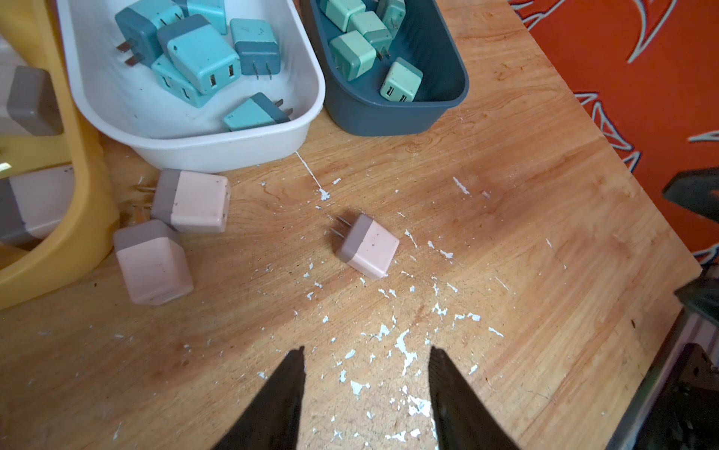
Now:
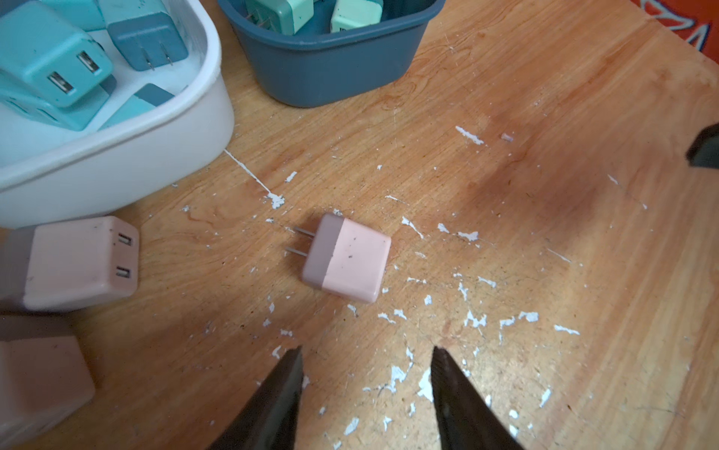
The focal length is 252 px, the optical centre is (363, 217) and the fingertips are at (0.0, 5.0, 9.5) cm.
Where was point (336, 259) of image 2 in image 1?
[364, 244]
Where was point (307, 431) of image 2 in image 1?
[322, 349]
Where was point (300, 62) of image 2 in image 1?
[362, 109]
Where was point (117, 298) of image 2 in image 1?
[214, 232]
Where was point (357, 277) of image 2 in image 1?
[375, 260]
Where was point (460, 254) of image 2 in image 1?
[438, 264]
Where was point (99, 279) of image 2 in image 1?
[217, 216]
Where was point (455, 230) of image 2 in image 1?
[438, 248]
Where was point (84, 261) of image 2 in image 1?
[208, 202]
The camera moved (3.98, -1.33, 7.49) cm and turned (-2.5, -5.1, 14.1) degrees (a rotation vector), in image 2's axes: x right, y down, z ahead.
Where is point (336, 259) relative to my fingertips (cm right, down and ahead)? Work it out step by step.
Match in image 1: (364, 244)
Lens distortion: small
With the camera's turn undone = (364, 244) rotated by (2.5, 5.1, -14.1) degrees = (391, 229)
Shift in x = 391 - 336 = 55 px
Pixels from centre = 391 - 363 = 28 px
Depth = (focal length * move right - pixels from centre * move ahead) / shift = (252 * 3.98 - 28 * 7.49) / 55 = (1002.96 - 209.72) / 55 = 793.24 / 55 = 14.4 cm
Right of the camera ≈ -1.5 cm
Down from the camera ≈ 2.2 cm
Offset = (right, down, depth) - fingertips = (-1.5, 2.2, 14.4) - (0.0, 5.0, 9.5) = (-1.5, -2.8, 4.9) cm
Between the fingers? no
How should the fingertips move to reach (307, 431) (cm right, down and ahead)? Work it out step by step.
Match in image 1: (322, 349)
Lens distortion: small
With the camera's turn undone = (322, 349) rotated by (2.5, 5.1, -14.1) degrees = (376, 338)
Shift in y = 338 - 431 = -93 px
Pixels from centre = 338 - 217 = 121 px
Depth = (focal length * move down - pixels from centre * move ahead) / shift = (252 * (-1.33) - 121 * 7.49) / (-93) = (-335.16 - 906.29) / (-93) = -1241.45 / (-93) = 13.3 cm
Right of the camera ≈ -3.0 cm
Down from the camera ≈ 10.6 cm
Offset = (right, down, depth) - fingertips = (-3.0, 10.6, 13.3) - (0.0, 5.0, 9.5) = (-3.0, 5.6, 3.8) cm
Between the fingers? no
